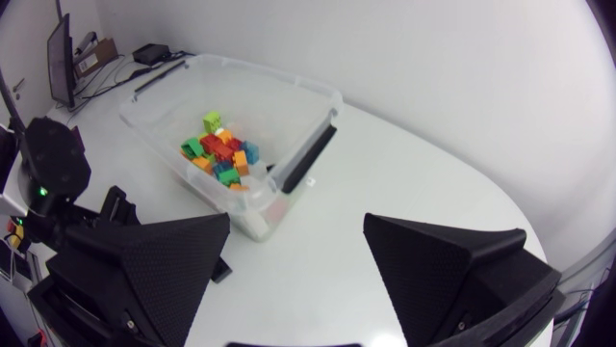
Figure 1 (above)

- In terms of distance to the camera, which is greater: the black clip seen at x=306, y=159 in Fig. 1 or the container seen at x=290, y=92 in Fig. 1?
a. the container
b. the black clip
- a
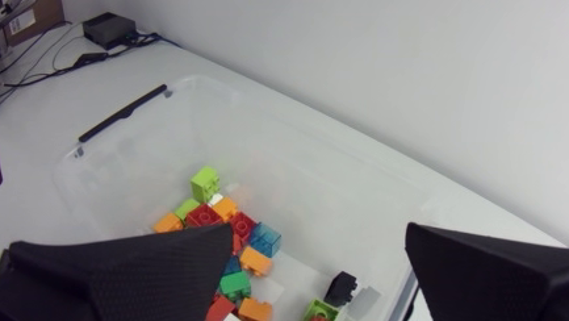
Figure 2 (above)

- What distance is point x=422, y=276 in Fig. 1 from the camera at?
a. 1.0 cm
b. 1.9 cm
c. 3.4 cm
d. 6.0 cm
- d
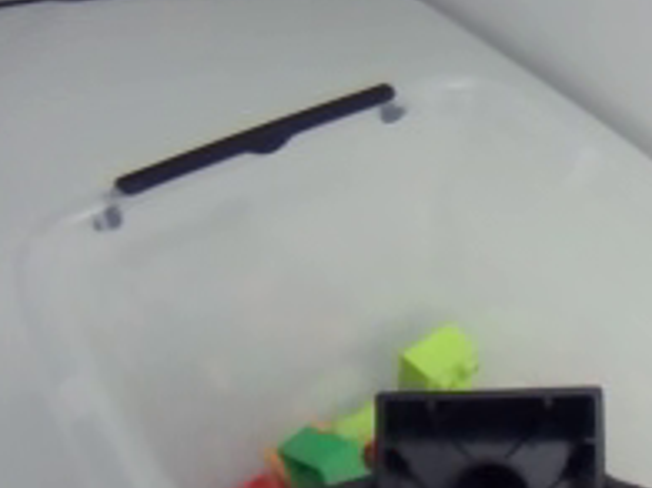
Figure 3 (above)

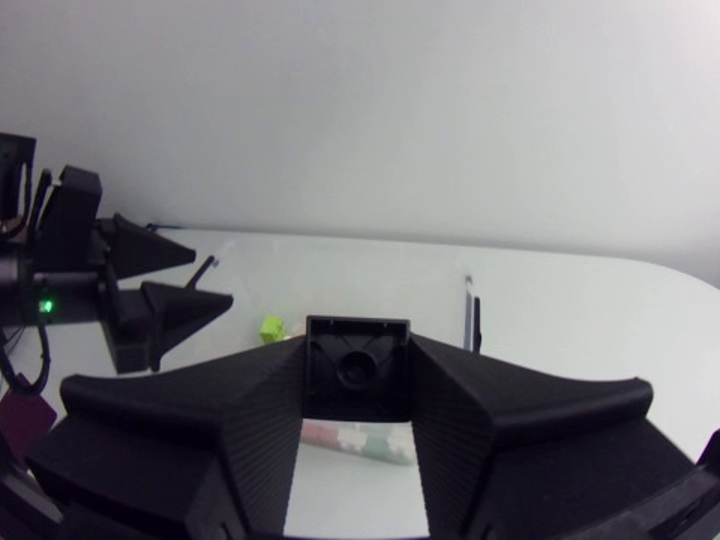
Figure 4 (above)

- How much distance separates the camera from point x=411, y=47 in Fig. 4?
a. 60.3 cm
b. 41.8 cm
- b
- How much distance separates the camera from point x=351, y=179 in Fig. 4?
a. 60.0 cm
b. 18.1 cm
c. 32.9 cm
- a
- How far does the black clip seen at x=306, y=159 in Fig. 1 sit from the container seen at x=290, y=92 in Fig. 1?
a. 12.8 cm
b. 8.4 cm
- a
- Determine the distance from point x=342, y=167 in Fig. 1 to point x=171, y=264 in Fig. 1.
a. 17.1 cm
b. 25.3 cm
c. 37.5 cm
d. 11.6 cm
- c
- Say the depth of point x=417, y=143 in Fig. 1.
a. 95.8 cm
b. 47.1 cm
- b
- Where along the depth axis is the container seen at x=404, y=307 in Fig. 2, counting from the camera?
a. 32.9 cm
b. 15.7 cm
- b
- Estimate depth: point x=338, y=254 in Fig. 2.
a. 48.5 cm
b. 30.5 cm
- b
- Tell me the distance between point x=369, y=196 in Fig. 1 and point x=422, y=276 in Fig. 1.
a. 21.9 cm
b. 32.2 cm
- b
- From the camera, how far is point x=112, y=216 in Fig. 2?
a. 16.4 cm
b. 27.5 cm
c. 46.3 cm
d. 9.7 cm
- b
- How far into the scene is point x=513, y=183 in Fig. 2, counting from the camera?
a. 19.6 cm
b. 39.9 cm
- b
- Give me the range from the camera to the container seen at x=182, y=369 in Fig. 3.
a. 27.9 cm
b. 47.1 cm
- a
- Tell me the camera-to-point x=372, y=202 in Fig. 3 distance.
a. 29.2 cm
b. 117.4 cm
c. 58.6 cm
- a
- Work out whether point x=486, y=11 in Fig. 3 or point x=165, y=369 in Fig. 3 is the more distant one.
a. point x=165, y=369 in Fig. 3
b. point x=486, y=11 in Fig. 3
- b
